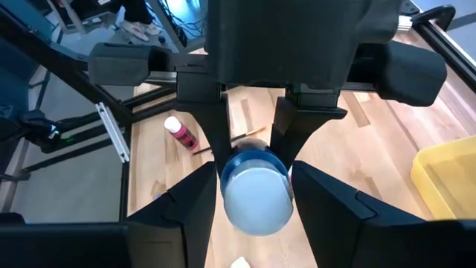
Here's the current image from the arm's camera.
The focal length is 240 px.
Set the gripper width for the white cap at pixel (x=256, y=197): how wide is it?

2.6 centimeters

